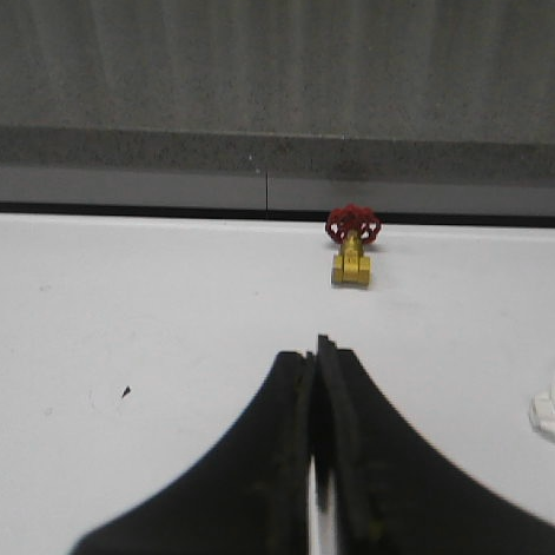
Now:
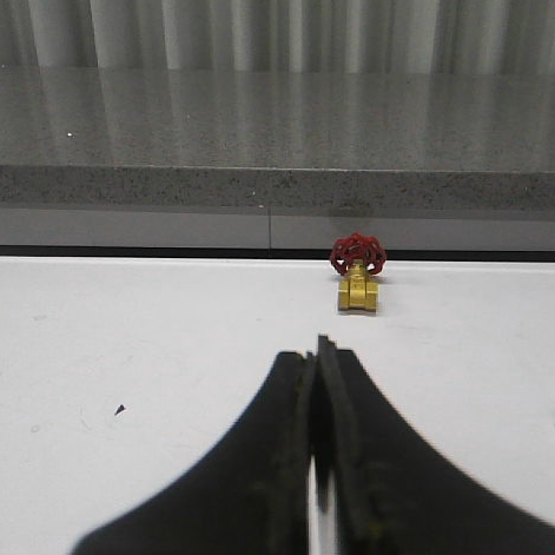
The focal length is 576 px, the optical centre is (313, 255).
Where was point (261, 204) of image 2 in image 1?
[257, 169]
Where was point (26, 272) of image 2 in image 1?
[27, 233]
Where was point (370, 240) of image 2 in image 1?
[365, 213]
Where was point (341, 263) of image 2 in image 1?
[335, 231]
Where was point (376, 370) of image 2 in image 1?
[366, 350]
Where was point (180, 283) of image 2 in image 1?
[179, 247]
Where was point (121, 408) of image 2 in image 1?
[128, 390]
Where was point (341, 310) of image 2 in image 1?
[334, 283]
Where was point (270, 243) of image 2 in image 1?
[267, 204]
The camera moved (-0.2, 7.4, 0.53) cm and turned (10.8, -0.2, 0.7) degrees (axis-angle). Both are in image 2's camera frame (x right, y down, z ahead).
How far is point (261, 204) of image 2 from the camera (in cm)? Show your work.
Match in image 1: (257, 169)
Lens distortion: small
Without the rotation = (257, 169) rotated by (-10.8, 0.2, -0.7) degrees = (259, 279)
Parallax in y = 279 − 204 = 75 px
Pixels from centre = 279 − 255 = 24 px
Depth = (focal length × move down − pixels from centre × move ahead) ÷ parallax = (576 × 7.4 − 24 × 0.53) ÷ 75 = (4262.4 − 12.72) ÷ 75 = 4249.68 ÷ 75 = 56.7 cm
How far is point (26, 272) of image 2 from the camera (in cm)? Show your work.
Match in image 1: (27, 233)
Lens distortion: small
Without the rotation = (27, 233) rotated by (-10.8, 0.2, -0.7) degrees = (27, 346)
Parallax in y = 346 − 272 = 74 px
Pixels from centre = 346 − 255 = 91 px
Depth = (focal length × move down − pixels from centre × move ahead) ÷ parallax = (576 × 7.4 − 91 × 0.53) ÷ 74 = (4262.4 − 48.23) ÷ 74 = 4214.17 ÷ 74 = 56.9 cm
